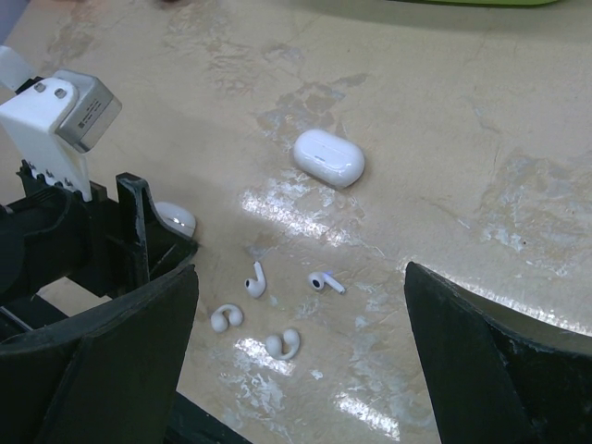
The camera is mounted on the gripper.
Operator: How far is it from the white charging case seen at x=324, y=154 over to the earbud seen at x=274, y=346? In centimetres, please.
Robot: 16.3 centimetres.
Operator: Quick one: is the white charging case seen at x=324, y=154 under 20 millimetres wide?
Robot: No.
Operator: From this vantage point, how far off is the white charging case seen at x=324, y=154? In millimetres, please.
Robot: 310 millimetres.
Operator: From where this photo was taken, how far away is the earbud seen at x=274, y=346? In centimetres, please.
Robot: 29.1 centimetres.
